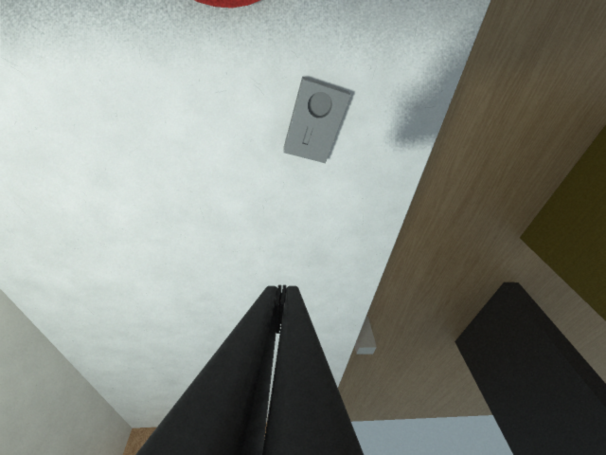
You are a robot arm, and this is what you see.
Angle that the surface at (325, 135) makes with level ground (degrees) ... 0°
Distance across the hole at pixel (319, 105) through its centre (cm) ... 3 centimetres
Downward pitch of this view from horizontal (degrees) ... 51°
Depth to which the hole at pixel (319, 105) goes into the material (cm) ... 1 centimetre
